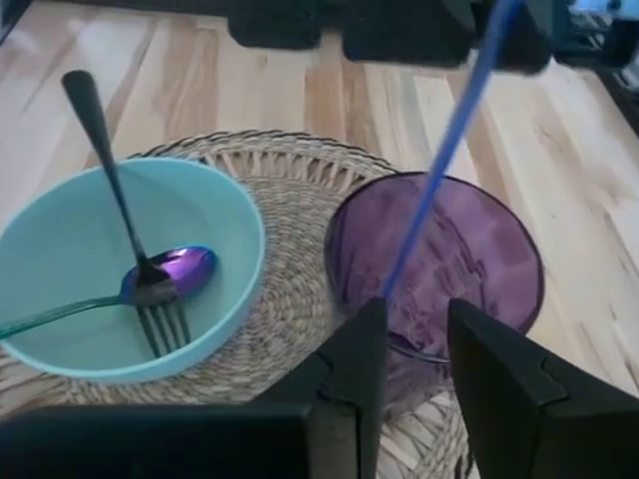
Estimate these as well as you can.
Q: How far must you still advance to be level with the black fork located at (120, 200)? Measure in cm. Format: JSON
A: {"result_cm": 17.5}
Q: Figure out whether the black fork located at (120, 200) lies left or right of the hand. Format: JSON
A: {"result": "left"}
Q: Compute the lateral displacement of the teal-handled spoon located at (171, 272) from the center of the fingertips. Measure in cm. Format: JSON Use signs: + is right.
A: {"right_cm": -14.9}
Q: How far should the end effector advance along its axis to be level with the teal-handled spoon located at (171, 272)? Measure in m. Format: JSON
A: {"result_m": 0.167}
